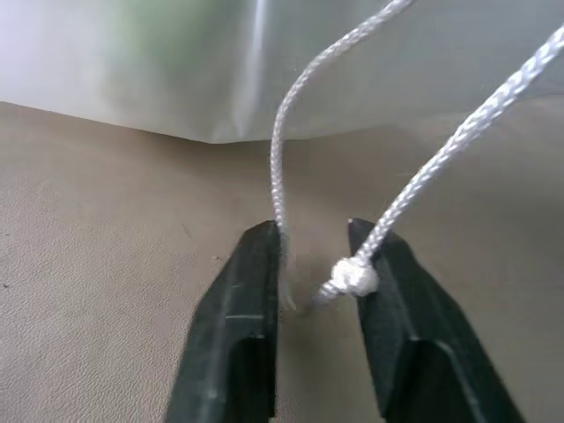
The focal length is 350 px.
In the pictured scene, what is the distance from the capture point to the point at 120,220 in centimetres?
11.3

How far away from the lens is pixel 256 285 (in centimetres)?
6.8

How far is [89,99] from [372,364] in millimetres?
118

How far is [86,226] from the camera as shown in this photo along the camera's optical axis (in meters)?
0.110

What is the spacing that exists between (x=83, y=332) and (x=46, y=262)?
2.5 cm

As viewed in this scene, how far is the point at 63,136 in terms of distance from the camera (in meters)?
0.124

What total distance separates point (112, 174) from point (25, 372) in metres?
0.065

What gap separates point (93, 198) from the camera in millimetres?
116

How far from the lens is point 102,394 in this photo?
0.273ft

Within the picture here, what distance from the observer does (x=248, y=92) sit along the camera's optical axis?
0.105 metres

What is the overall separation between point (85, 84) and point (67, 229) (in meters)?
0.047

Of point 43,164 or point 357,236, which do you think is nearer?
point 357,236

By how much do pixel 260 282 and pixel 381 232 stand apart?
3.0 cm

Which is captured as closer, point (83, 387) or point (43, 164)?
point (83, 387)

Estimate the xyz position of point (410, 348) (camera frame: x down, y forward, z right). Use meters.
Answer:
(0.024, 0.061, 0.022)

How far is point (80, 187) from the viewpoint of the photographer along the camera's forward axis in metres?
0.117

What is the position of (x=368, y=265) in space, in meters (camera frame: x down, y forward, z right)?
(0.011, 0.077, 0.018)

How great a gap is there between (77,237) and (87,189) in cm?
1.9

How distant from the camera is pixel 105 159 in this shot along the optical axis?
4.90 inches

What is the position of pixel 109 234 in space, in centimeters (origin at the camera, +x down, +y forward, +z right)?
(0.7, 11.0, -5.5)
